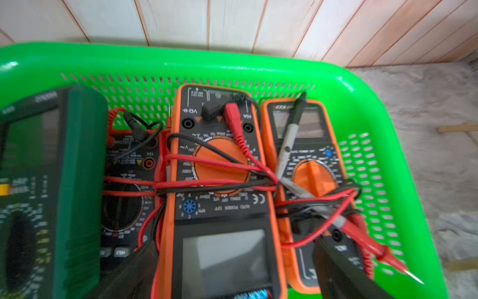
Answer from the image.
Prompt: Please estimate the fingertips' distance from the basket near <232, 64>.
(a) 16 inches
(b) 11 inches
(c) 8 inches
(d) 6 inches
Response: (d)

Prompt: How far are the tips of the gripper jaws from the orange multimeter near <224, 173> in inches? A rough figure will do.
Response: 2 inches.

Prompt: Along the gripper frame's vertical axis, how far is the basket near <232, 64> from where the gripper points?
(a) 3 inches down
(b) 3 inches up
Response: (b)

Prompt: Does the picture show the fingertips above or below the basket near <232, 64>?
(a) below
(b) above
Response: (a)

